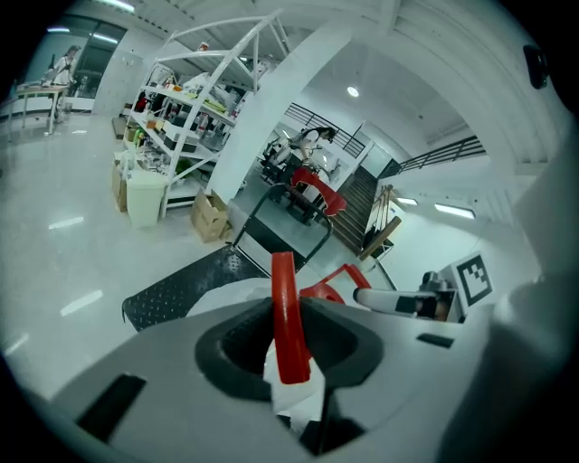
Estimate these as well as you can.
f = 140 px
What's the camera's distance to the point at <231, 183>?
1.27m
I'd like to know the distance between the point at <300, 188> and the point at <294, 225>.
0.82m
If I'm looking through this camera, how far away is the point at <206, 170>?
1.44m
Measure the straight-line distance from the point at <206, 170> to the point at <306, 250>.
1.57m
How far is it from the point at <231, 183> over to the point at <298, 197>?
0.82m
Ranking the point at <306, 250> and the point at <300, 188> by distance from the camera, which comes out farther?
the point at <300, 188>
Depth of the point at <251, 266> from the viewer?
1.03m
